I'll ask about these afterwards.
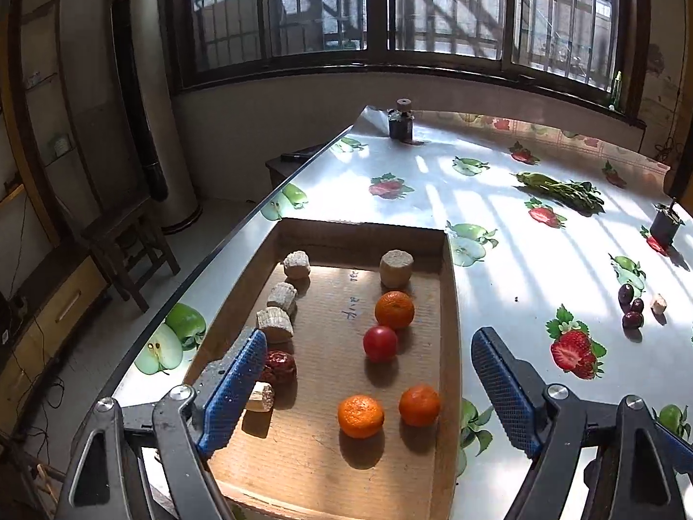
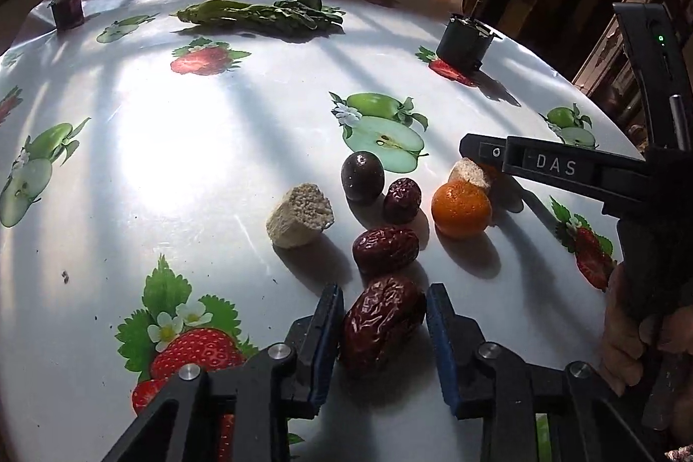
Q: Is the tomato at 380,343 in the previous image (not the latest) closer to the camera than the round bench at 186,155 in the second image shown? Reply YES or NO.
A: NO
